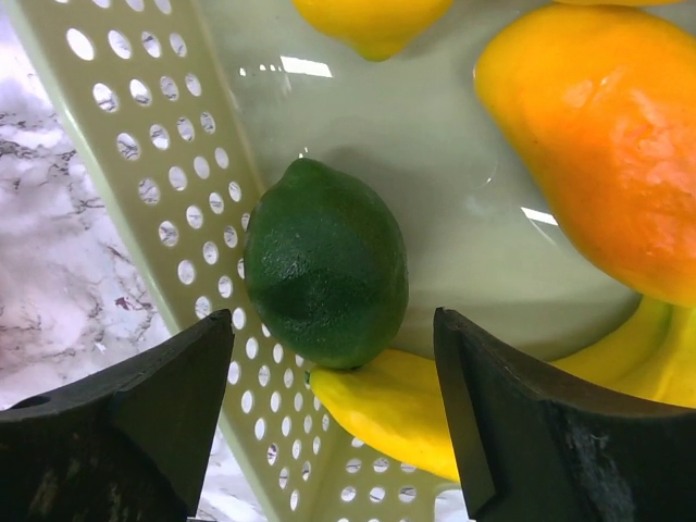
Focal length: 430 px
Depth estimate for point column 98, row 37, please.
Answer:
127 millimeters
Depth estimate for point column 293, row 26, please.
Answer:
171 millimeters
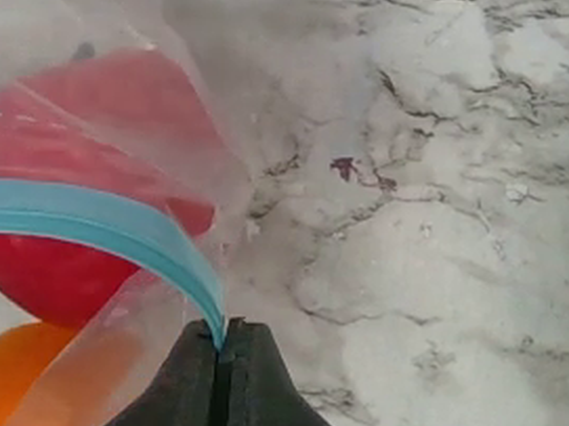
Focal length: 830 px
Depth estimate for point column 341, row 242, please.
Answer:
316 millimeters
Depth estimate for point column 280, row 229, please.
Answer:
322 millimeters
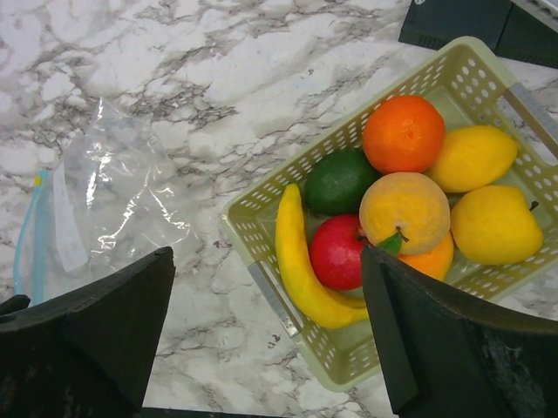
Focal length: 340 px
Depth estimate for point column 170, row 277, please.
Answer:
144 millimeters
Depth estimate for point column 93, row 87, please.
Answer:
491 millimeters
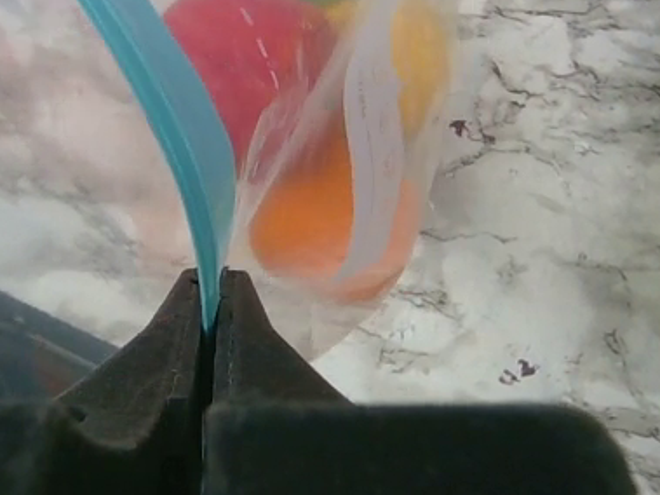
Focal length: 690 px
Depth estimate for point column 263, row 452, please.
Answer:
32 millimeters
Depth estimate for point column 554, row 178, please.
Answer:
369 millimeters
